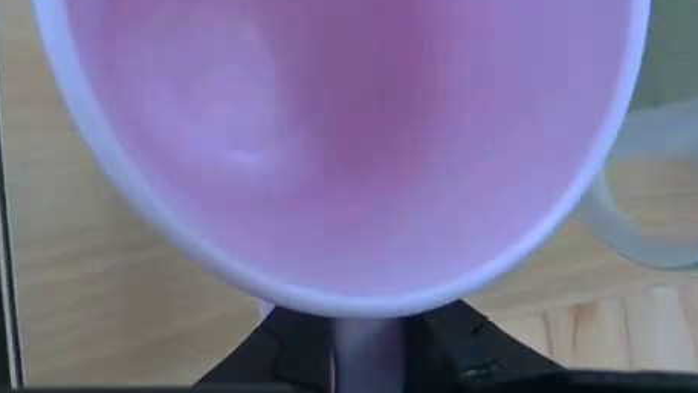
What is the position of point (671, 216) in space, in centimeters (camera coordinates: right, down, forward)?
(14.2, 0.9, 23.3)

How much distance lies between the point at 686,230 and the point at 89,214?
24.9cm

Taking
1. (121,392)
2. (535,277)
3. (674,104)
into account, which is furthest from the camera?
(535,277)

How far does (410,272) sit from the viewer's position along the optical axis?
0.075 metres

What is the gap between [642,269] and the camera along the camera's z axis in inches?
8.83

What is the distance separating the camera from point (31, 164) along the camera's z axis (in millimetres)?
153

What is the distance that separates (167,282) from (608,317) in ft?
1.158

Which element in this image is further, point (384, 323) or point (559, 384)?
point (384, 323)

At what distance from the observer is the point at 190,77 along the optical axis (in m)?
0.133

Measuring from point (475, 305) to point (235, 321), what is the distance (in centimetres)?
9.2

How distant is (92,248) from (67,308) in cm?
2.0

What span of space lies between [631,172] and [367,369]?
7.57 inches

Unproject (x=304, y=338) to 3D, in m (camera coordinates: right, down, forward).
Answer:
(-0.006, 0.020, 0.071)

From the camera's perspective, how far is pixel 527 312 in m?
0.205

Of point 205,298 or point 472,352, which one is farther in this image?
point 205,298

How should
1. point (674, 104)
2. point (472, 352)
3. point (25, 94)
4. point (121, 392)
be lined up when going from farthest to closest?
point (25, 94) > point (674, 104) > point (472, 352) > point (121, 392)

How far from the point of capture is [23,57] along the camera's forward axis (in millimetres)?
157

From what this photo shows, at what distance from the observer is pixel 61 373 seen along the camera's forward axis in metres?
0.148

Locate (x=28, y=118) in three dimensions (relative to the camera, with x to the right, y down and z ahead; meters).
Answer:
(-0.107, -0.026, 0.155)

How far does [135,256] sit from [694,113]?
0.164 meters

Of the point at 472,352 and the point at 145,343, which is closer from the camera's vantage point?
the point at 472,352

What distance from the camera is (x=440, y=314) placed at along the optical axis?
0.080 meters

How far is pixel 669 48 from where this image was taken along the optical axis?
0.125 m
